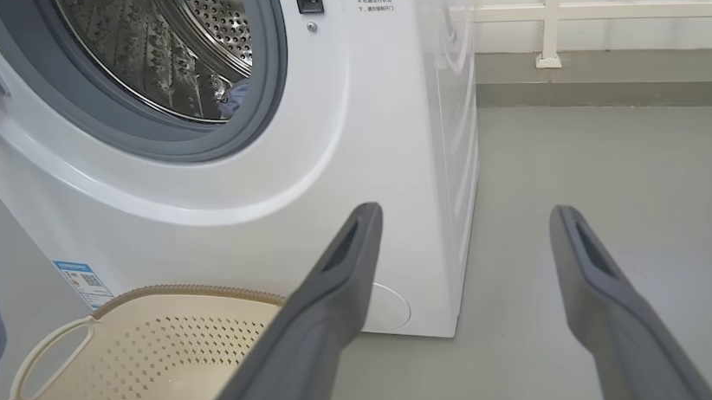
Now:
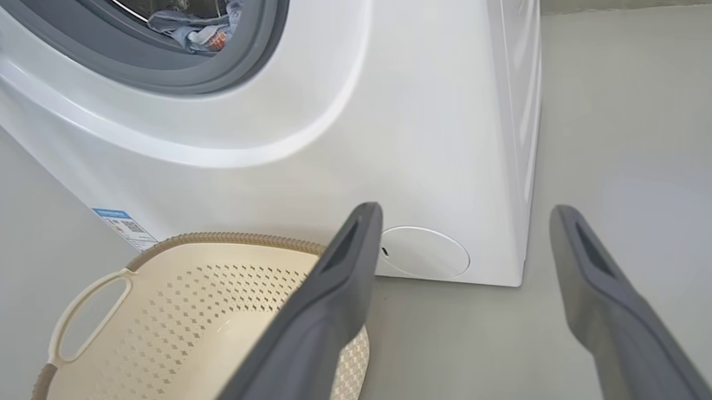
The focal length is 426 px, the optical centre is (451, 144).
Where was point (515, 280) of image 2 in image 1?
[450, 332]
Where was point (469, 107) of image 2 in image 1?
[413, 183]
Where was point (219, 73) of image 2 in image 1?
[212, 146]
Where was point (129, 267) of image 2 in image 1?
[94, 314]
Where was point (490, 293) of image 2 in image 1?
[426, 347]
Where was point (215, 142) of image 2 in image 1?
[194, 203]
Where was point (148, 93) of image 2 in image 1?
[142, 158]
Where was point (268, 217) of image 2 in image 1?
[232, 273]
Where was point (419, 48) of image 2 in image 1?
[379, 138]
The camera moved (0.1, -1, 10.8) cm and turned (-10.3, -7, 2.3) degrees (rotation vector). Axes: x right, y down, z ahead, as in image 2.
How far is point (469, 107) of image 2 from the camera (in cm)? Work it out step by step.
In image 1: (413, 183)
Lens distortion: small
Corrected for the turn = (413, 183) rotated by (10.3, 7, -2.3) degrees = (465, 107)
Disparity in x = 465 - 469 = -4 px, too small to triangulate
Depth by eye ≈ 31.6 cm
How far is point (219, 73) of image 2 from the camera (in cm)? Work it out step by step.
In image 1: (212, 146)
Lens distortion: small
Corrected for the turn = (212, 146) rotated by (10.3, 7, -2.3) degrees = (273, 79)
Disparity in x = 273 - 219 = 54 px
Pixels from centre = 273 - 451 = -178 px
Depth = (focal length × move right - pixels from centre × move ahead) / disparity = (426 × 0.1 - (-178) × 10.8) / 54 = (42.6 - (-1922.4)) / 54 = 1965 / 54 = 36.4 cm
